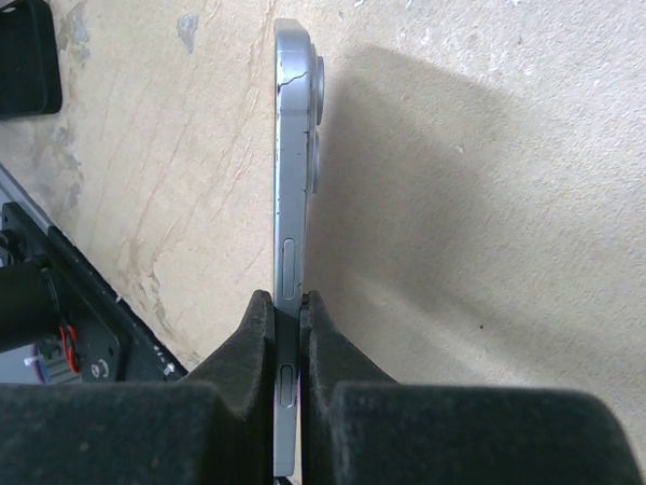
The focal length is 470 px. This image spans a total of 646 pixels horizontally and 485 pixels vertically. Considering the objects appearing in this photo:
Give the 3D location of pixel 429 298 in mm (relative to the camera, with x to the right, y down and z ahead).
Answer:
(38, 20, 171)

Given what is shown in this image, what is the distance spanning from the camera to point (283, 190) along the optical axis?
0.106 meters

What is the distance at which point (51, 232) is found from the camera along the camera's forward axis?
0.353 metres

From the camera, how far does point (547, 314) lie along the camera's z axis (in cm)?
14.7

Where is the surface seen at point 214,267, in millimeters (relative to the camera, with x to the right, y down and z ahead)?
(-57, 13, 243)

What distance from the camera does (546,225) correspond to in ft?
0.469

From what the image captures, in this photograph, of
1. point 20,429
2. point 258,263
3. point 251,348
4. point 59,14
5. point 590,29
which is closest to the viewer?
point 20,429

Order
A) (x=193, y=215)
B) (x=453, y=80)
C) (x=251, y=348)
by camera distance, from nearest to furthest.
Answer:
(x=251, y=348) → (x=453, y=80) → (x=193, y=215)

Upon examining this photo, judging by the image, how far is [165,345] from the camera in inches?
11.27

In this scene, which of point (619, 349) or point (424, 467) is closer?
point (424, 467)

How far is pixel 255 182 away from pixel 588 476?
0.631 feet

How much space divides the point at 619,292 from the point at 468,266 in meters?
0.043

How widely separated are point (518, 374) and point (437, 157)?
0.250ft

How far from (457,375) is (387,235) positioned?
56 millimetres

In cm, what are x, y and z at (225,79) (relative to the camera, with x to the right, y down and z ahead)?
(-4.5, -7.5, 21.3)

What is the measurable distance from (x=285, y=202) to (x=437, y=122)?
2.95 inches

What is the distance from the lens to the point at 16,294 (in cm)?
31.4

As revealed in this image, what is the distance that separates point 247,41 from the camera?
20.2cm

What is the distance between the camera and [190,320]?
266 mm

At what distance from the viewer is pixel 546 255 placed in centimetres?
14.5

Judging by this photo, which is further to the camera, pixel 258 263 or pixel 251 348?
pixel 258 263

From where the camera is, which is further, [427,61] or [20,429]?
[427,61]

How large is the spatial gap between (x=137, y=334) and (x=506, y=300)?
23.5 centimetres
